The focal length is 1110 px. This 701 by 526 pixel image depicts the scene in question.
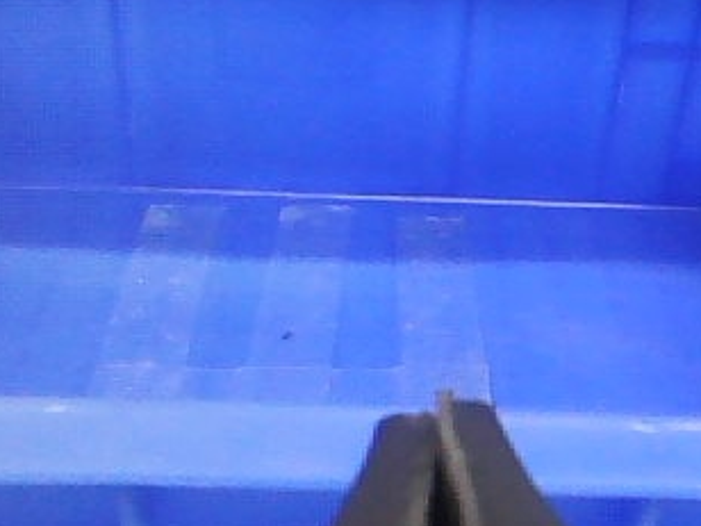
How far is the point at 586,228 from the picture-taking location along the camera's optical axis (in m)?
0.45

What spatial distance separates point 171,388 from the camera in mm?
376

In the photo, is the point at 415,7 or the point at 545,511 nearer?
the point at 545,511

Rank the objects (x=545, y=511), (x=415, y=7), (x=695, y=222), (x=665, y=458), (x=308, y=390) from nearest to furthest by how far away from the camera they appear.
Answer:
(x=545, y=511)
(x=665, y=458)
(x=308, y=390)
(x=415, y=7)
(x=695, y=222)

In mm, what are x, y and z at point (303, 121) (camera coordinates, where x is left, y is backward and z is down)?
(19, -444, -56)

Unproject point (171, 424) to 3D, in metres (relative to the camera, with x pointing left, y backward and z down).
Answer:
(0.021, -0.139, 0.019)

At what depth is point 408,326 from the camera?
0.40 meters

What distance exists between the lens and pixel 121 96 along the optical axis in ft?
1.45

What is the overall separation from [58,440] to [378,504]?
5.7 cm

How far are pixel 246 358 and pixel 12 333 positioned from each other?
0.08m

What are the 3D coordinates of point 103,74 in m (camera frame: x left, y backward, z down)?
(0.095, -0.435, -0.073)

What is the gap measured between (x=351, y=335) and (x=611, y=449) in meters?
0.26

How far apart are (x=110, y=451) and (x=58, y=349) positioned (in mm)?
264

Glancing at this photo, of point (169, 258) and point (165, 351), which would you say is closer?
point (165, 351)

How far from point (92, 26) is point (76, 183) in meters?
0.07

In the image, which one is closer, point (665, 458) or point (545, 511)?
point (545, 511)

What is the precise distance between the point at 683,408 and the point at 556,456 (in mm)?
251

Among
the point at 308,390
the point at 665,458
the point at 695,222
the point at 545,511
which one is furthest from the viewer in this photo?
the point at 695,222

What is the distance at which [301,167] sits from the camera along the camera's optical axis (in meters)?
0.46

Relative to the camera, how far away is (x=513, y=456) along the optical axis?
3.99 inches

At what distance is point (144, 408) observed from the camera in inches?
5.52

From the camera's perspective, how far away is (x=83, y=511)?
144 millimetres

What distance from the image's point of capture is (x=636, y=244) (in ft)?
1.45
